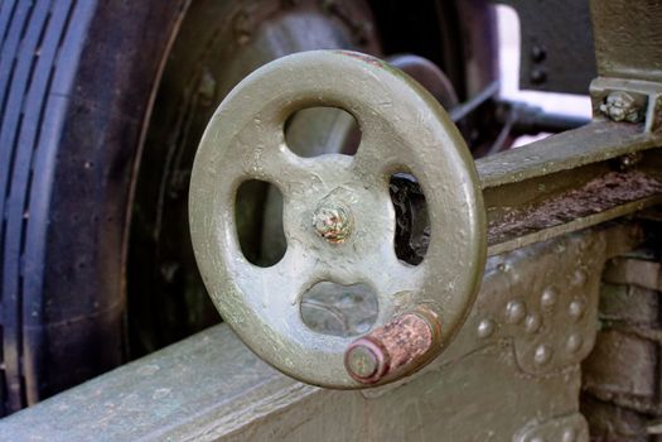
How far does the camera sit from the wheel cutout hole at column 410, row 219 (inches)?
40.2 inches
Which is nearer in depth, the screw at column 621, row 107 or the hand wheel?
the hand wheel
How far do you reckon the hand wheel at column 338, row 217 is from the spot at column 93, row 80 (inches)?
14.9 inches
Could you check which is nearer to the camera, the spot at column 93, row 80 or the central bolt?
the central bolt
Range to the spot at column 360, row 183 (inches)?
39.1 inches
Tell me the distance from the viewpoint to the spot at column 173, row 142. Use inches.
58.8 inches
